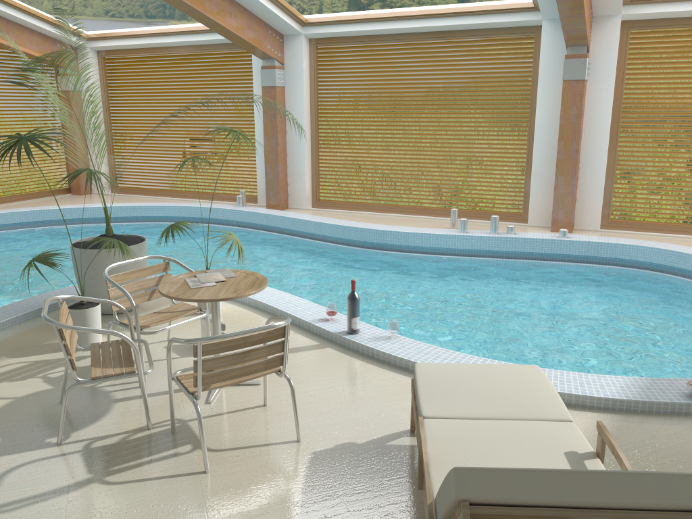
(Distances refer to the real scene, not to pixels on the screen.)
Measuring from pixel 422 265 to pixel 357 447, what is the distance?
499 centimetres

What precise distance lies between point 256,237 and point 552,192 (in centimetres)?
476

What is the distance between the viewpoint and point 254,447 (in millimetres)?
3326

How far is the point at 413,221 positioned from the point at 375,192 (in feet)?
4.26

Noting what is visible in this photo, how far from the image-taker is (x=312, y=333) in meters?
5.01

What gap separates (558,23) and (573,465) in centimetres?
784

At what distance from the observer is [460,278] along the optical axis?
7512 mm

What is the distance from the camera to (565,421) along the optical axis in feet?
9.08

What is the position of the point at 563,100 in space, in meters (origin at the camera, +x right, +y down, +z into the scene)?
(3.11, -2.27, 8.56)

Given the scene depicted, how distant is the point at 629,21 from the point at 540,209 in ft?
9.46

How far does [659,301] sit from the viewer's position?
21.7ft

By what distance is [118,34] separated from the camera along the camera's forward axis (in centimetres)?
1182

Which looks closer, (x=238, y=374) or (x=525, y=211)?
(x=238, y=374)

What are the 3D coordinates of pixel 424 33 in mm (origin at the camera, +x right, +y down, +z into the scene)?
(1260, -3648, 9672)

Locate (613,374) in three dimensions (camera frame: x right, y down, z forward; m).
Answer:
(2.15, 0.92, 4.81)

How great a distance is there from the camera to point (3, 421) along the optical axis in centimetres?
362

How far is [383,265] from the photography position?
817 centimetres

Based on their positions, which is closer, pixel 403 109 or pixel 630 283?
pixel 630 283

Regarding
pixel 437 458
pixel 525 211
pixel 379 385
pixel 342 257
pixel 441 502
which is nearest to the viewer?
pixel 441 502

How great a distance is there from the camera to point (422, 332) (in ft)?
18.8

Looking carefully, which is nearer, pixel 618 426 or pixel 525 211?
pixel 618 426

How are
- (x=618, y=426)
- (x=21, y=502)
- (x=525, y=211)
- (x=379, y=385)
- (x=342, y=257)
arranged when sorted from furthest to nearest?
(x=525, y=211) > (x=342, y=257) > (x=379, y=385) > (x=618, y=426) > (x=21, y=502)

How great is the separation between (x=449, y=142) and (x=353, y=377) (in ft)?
22.3
